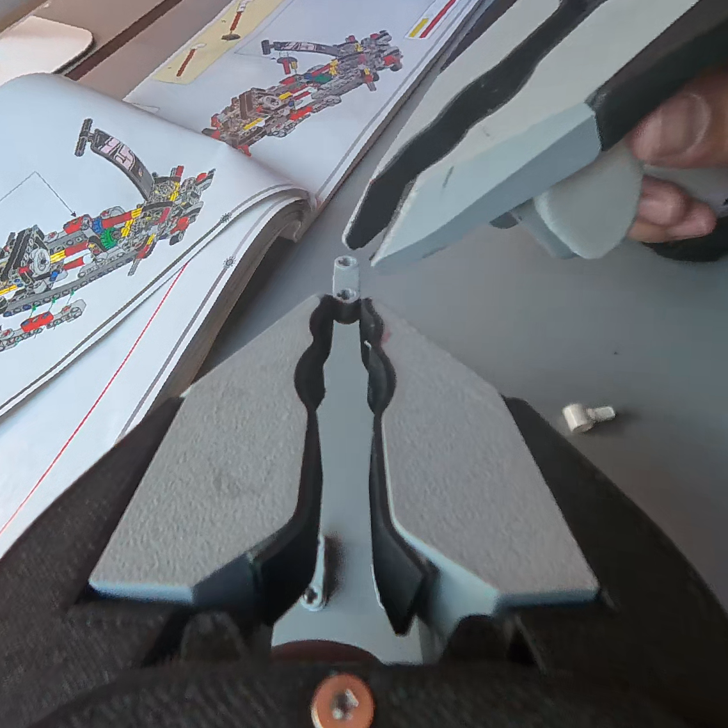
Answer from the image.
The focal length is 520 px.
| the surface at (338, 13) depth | 0.366 meters |
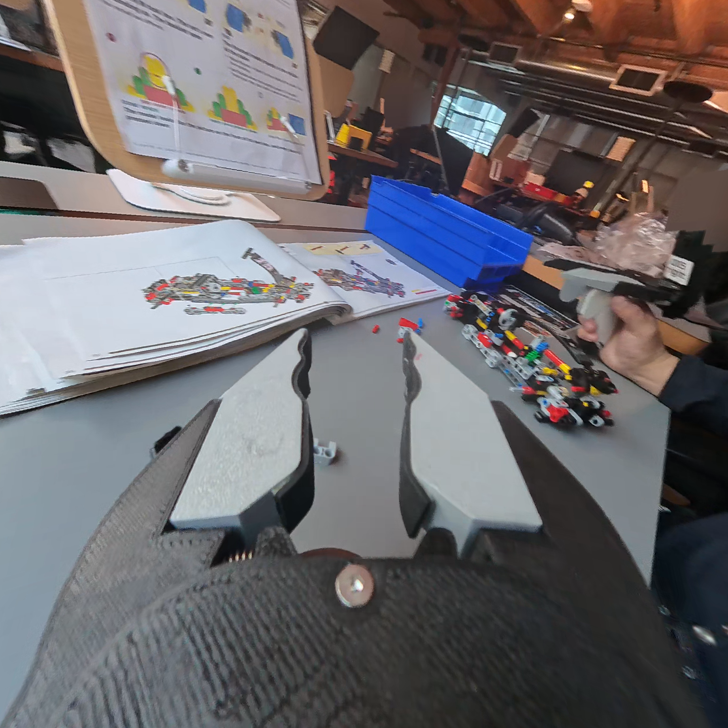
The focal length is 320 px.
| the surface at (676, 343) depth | 0.541 meters |
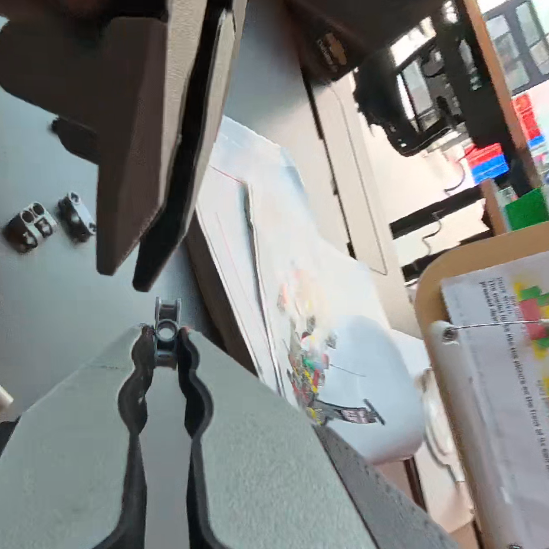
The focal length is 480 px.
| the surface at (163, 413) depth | 0.231 meters |
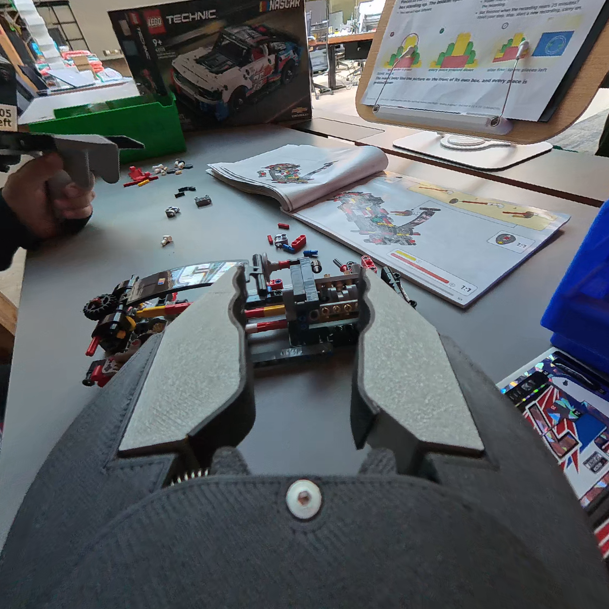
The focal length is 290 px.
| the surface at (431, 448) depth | 0.063 meters |
